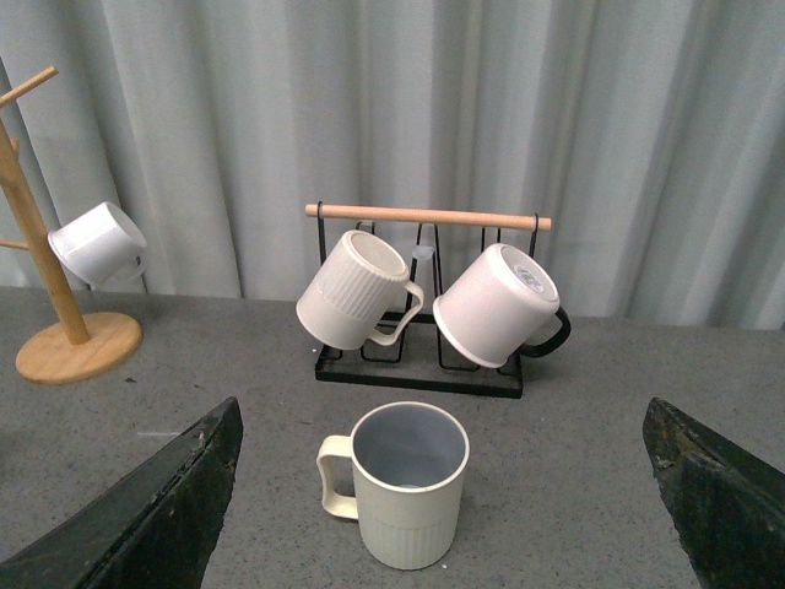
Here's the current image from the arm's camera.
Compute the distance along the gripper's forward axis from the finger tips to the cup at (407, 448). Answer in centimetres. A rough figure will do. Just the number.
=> 21
